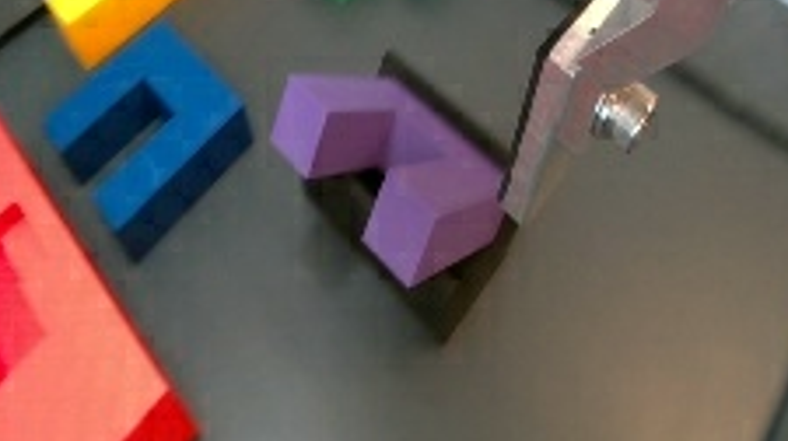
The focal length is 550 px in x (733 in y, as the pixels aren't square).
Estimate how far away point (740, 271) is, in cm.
32.2
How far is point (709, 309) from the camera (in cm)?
31.3
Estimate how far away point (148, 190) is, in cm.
33.6
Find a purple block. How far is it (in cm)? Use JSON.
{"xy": [436, 208], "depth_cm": 24.4}
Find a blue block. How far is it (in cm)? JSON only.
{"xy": [159, 82], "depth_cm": 37.7}
